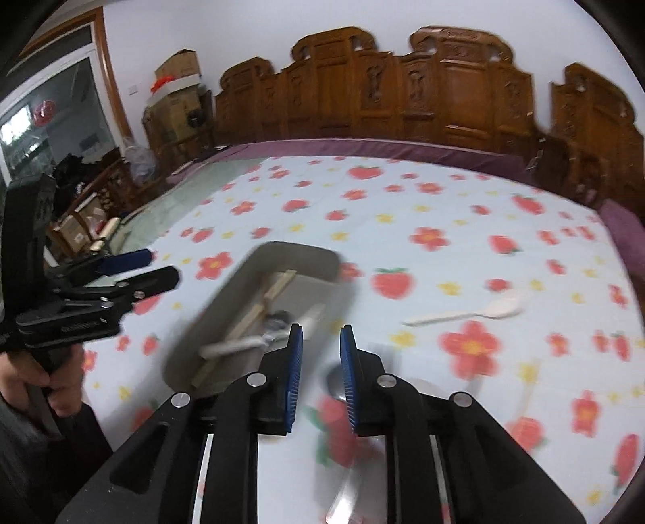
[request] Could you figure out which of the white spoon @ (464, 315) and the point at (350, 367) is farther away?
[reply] The white spoon @ (464, 315).
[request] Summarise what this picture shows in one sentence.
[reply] A black gripper points at a table with a strawberry-print cloth, a grey tray of utensils and a few spoons, while a hand holds another gripper at the left and carved wooden seating stands behind.
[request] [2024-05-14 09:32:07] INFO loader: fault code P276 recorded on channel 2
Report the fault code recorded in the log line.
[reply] P276
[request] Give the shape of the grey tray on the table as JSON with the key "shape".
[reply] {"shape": "rectangular with rounded corners"}
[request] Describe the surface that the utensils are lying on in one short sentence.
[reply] They are on a table with a white cloth patterned with red strawberries and flowers.
